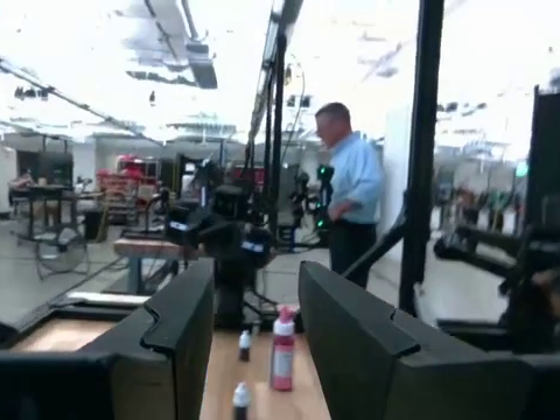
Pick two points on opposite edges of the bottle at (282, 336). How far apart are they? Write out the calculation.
Real size ≈ 12.2 cm
Edges: (280, 390), (284, 307)
Size in the image = √((284 − 280)² + (390 − 307)²) = 83 px
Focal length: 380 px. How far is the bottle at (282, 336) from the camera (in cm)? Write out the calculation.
Distance = focal length × real size ÷ size in the image = 380 × 12.2 ÷ 83 = 55.9 cm
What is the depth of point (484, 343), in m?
0.801
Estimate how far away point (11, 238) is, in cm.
558.1
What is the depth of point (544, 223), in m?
0.833
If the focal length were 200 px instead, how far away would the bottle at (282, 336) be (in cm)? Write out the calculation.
Distance = focal length × real size ÷ size in the image = 200 × 12.2 ÷ 83 = 29.4 cm
